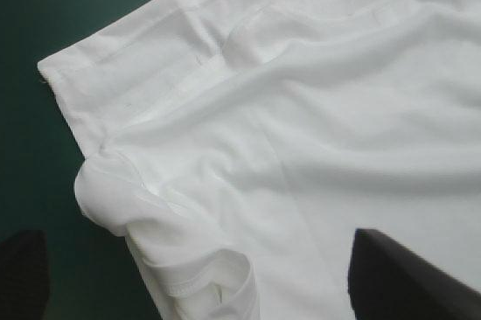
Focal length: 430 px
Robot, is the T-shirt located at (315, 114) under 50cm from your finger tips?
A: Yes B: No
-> A
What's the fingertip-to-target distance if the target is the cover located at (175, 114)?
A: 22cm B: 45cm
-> A
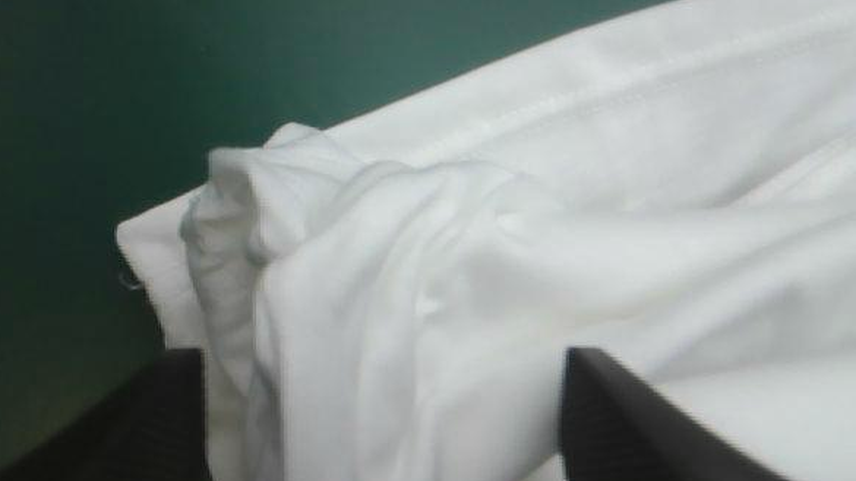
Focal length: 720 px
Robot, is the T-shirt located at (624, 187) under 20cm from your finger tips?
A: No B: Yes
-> B
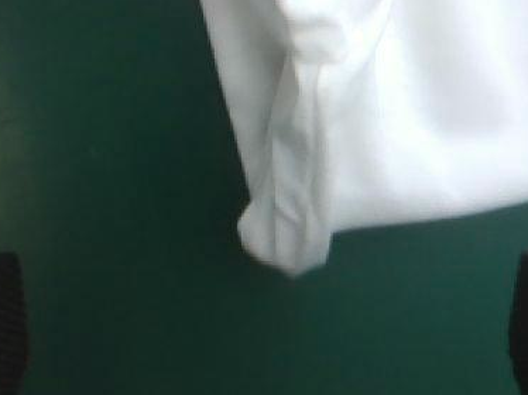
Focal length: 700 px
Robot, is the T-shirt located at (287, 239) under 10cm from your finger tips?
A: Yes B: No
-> A
